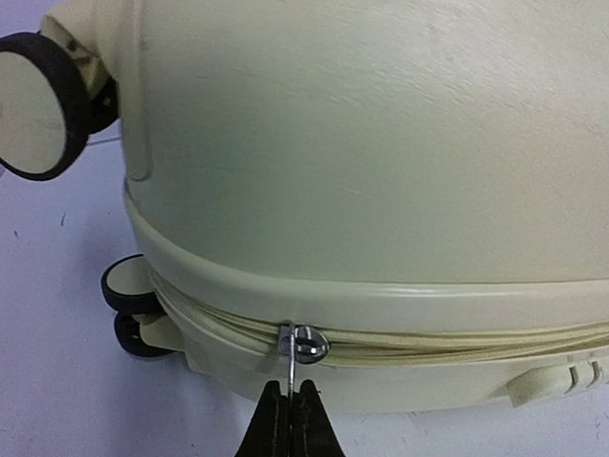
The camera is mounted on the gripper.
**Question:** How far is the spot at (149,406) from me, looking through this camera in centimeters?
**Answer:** ~17.5 cm.

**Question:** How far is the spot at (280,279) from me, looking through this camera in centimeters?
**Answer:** ~9.1 cm.

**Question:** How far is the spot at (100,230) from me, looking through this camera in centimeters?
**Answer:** ~29.3 cm.

